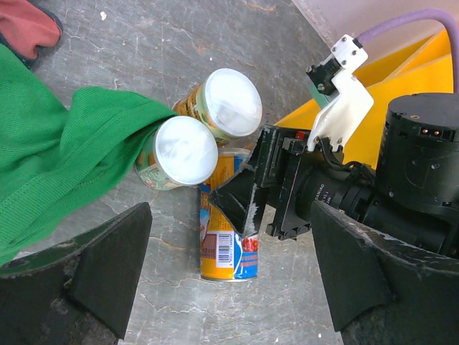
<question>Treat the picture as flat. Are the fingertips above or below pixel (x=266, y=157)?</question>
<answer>The fingertips appear below pixel (x=266, y=157) in the picture.</answer>
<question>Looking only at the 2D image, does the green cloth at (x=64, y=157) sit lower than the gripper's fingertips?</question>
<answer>Nope.</answer>
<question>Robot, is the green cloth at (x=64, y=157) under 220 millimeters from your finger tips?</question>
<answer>yep</answer>
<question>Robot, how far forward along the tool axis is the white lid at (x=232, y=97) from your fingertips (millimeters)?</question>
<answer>About 166 millimeters along the axis.</answer>
